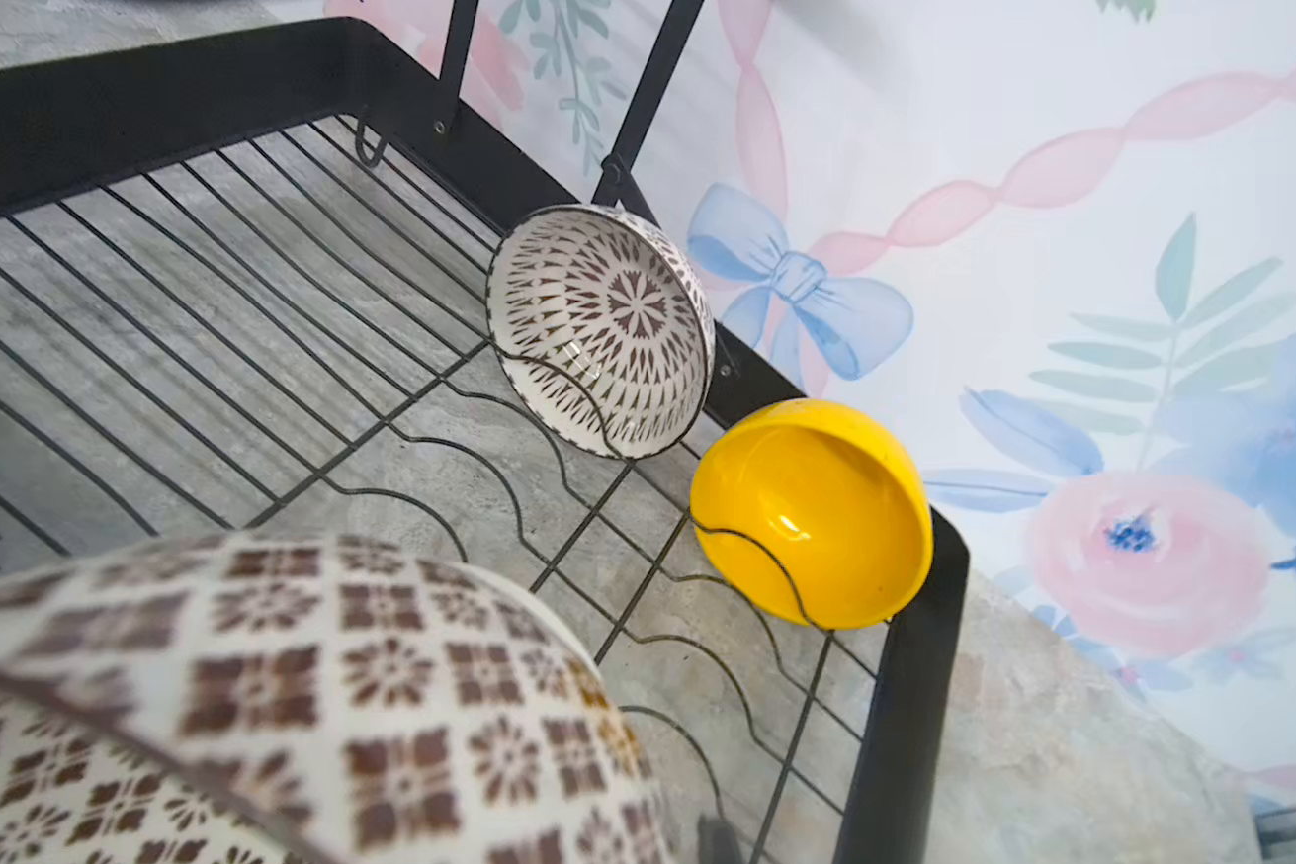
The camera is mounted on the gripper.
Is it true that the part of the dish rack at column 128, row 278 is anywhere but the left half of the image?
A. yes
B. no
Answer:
B
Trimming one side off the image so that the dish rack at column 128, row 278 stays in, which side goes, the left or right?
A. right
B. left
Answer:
A
